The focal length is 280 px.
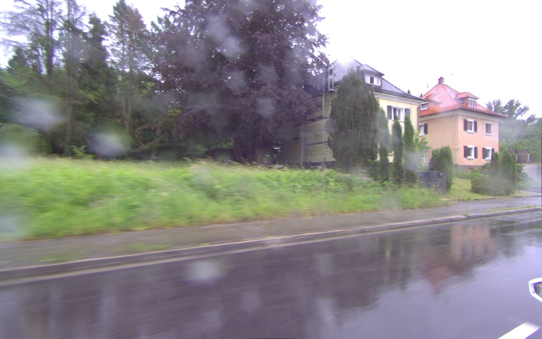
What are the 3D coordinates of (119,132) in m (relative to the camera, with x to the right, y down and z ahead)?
(-20.87, -5.10, 37.87)

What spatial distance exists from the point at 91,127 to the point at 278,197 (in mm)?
31994

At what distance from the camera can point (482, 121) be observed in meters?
34.3

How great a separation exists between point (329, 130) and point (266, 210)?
47.5 ft

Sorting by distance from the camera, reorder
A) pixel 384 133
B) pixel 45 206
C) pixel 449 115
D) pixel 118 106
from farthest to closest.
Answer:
1. pixel 118 106
2. pixel 449 115
3. pixel 384 133
4. pixel 45 206

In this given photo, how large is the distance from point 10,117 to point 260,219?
3982 cm

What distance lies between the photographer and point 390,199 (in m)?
10.8

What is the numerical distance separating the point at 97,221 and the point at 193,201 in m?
2.20

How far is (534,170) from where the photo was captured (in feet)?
94.4

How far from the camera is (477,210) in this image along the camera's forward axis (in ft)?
33.7

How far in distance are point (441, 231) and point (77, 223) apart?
56.4 ft

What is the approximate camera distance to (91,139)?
116ft

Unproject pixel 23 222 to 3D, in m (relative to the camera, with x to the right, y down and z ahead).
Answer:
(-4.95, 0.97, 5.51)

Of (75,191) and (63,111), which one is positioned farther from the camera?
(63,111)

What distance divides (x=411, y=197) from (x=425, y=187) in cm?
226

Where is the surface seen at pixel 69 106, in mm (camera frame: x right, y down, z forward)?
(-24634, -7507, 33588)

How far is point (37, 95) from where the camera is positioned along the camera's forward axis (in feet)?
90.0

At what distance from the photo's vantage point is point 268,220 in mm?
7880

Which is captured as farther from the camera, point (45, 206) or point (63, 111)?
point (63, 111)

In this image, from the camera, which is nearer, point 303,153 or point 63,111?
point 303,153

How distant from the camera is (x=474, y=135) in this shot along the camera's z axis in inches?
1317

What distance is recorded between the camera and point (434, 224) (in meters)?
8.28

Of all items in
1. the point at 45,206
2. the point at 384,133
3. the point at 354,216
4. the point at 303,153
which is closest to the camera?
the point at 45,206
